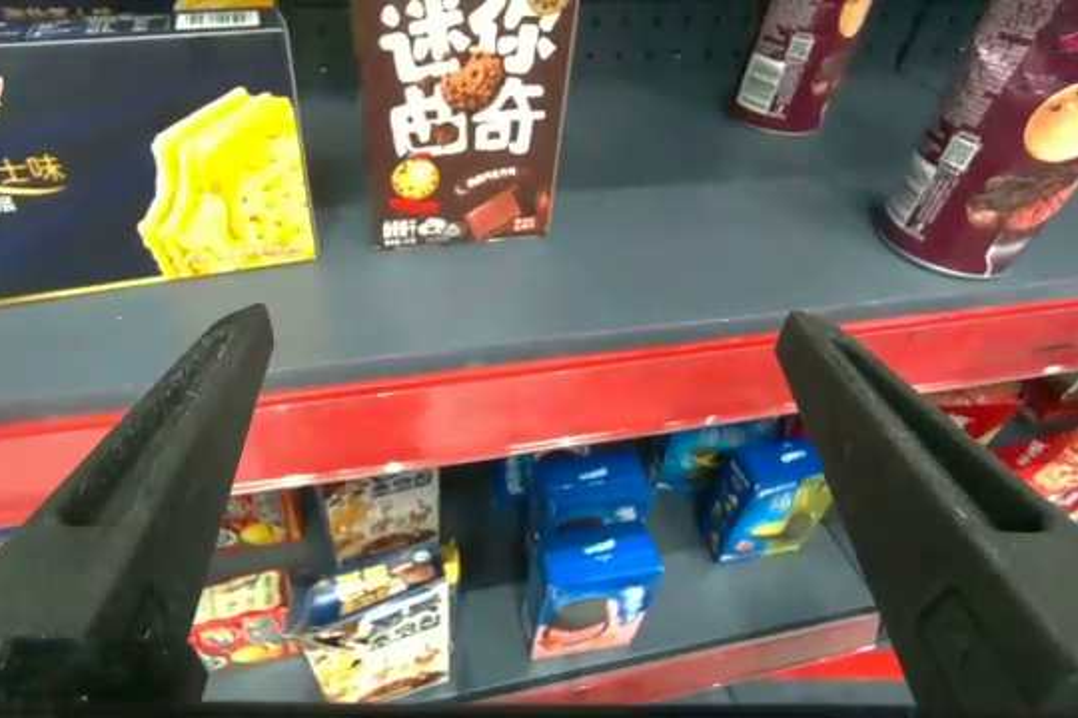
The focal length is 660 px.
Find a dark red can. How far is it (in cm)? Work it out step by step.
Pixel: (807, 36)
Edge pixels: (757, 43), (843, 74)
Span in the image = √((843 - 757)² + (74 - 43)²) = 91 px
Physical span ≈ 6.1 cm
Distance = focal length × physical span / span in the image = 660 × 6.1 / 91 = 44.2 cm
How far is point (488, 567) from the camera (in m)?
0.65
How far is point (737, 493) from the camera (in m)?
0.65
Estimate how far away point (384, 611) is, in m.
0.48
